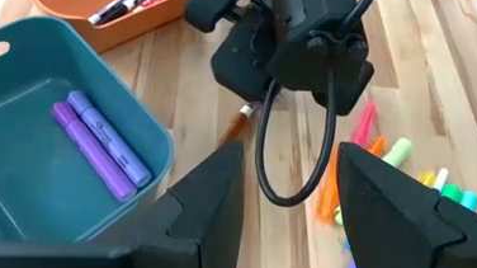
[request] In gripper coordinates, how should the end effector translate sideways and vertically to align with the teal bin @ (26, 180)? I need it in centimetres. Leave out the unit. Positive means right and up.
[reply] (-22.2, -14.5)
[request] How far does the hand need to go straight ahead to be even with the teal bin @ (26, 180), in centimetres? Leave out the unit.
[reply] 21.9
